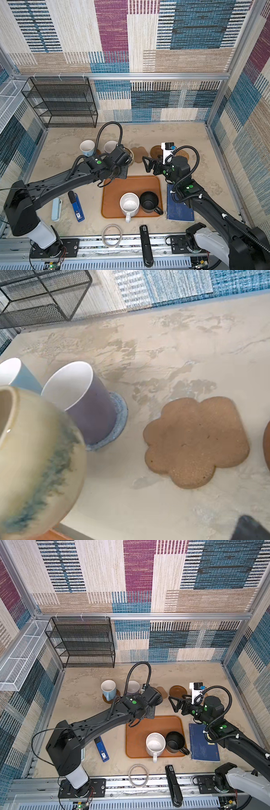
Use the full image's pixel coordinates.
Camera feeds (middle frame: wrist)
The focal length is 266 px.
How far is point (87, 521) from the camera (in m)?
0.331
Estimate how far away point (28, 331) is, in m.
0.825
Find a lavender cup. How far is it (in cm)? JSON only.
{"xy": [90, 403], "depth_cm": 34.8}
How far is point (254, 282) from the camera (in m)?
0.470
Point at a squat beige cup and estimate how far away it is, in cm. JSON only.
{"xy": [13, 461], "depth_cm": 16.2}
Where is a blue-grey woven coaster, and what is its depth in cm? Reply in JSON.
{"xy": [120, 412], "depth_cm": 41.6}
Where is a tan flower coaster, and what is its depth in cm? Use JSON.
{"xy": [194, 440], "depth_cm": 32.4}
